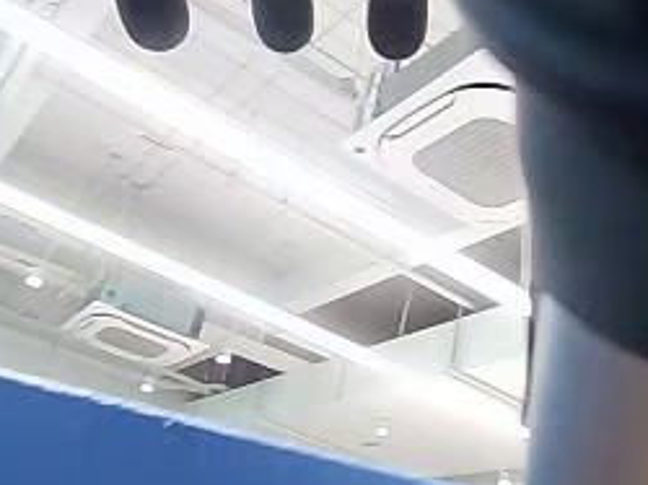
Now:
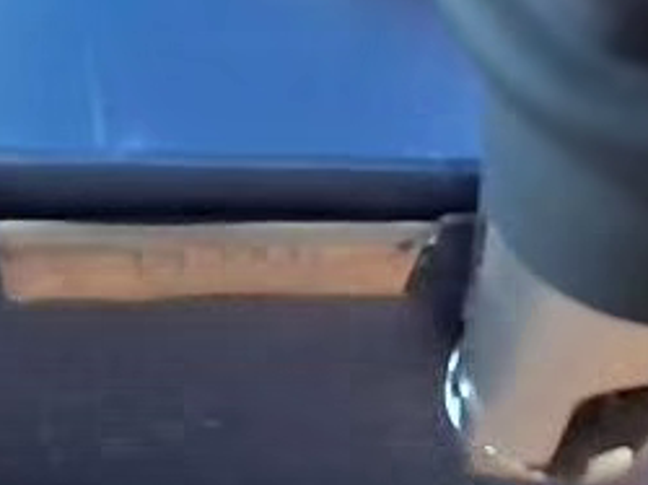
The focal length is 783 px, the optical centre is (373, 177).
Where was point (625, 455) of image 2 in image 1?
on the gripper
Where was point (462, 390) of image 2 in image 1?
on the gripper
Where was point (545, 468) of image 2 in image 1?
on the gripper
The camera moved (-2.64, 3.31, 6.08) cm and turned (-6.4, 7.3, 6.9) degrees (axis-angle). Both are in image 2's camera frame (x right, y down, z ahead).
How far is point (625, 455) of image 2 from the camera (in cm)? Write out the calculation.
Match in image 1: it moves with the camera, so can't triangulate
Depth: about 9.3 cm
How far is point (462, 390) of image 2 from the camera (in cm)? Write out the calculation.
Match in image 1: it moves with the camera, so can't triangulate
Depth: about 9.6 cm
